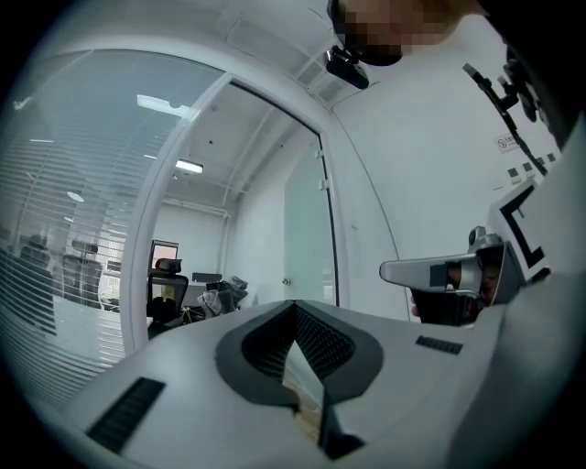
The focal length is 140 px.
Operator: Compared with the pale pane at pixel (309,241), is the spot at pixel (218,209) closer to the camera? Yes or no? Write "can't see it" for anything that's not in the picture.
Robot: no
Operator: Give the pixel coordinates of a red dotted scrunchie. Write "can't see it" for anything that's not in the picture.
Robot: can't see it
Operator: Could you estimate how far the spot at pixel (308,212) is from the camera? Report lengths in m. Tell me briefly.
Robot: The distance between the lens and the spot at pixel (308,212) is 1.25 meters.
